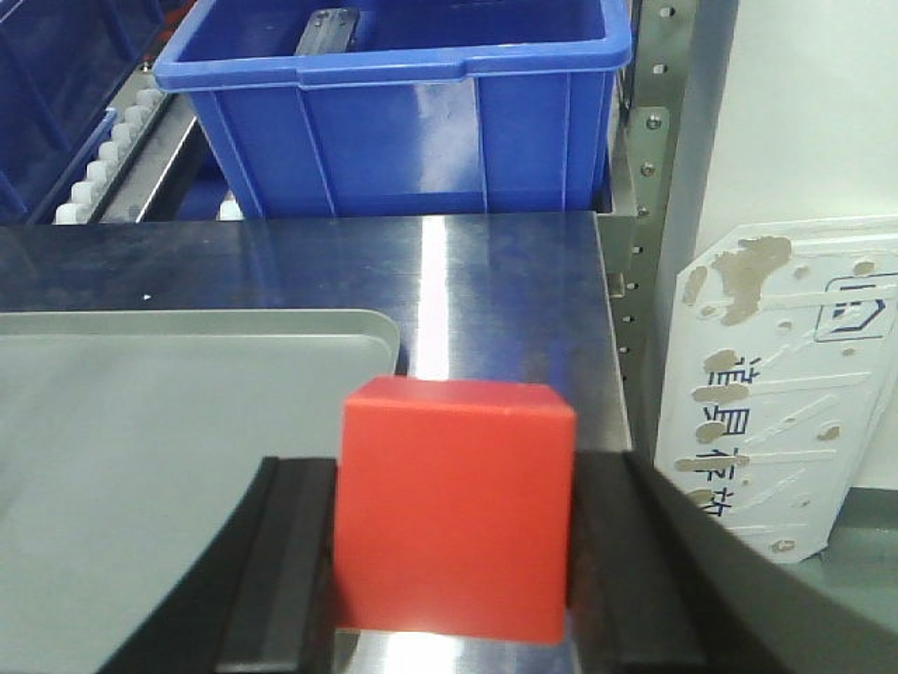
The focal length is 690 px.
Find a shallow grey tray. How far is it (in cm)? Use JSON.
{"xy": [142, 417], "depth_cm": 42.9}
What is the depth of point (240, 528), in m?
0.094
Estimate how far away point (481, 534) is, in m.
0.100
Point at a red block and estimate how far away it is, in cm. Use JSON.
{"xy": [453, 483], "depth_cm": 9.9}
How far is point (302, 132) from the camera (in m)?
0.555
